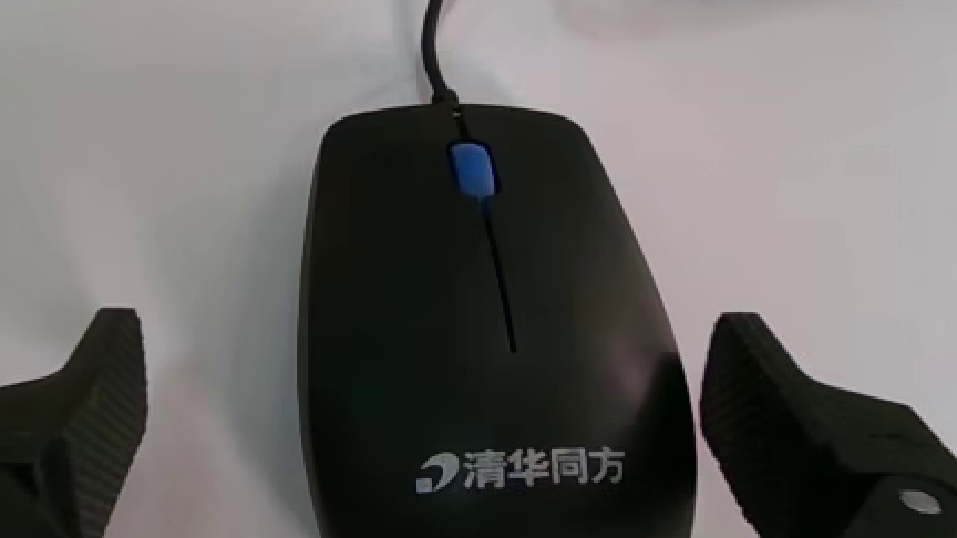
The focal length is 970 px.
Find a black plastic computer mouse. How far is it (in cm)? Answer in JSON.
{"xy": [488, 375], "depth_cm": 14.4}
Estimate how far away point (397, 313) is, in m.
0.151
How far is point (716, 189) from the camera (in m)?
0.203
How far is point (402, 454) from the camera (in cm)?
14.1
